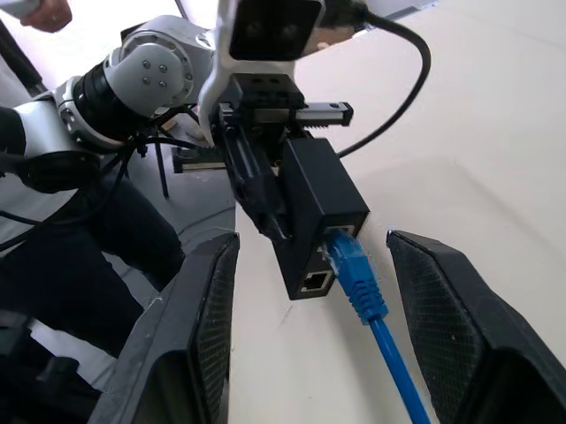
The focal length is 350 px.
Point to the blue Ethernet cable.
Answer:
(357, 278)

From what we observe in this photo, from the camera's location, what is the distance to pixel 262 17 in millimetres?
144

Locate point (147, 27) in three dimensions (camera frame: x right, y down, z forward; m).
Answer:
(-0.086, -0.121, 0.225)

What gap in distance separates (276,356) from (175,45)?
0.215 metres

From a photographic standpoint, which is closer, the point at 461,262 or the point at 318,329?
the point at 461,262

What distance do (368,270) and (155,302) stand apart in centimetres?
6.7

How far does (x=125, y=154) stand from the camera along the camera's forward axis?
0.303m

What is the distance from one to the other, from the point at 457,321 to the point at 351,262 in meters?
0.049

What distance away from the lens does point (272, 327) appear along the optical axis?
243mm

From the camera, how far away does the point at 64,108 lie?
0.839 feet

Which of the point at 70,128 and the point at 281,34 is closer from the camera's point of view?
the point at 281,34

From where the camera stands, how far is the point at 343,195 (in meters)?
0.129

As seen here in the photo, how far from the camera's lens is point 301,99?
0.174 meters

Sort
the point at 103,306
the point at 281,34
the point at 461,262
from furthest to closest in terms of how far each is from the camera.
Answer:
the point at 103,306 → the point at 281,34 → the point at 461,262

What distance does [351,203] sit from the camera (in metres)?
0.126

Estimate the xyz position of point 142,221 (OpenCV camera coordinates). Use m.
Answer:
(-0.305, 0.020, 0.781)

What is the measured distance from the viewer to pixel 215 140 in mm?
184

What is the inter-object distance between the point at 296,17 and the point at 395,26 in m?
0.067
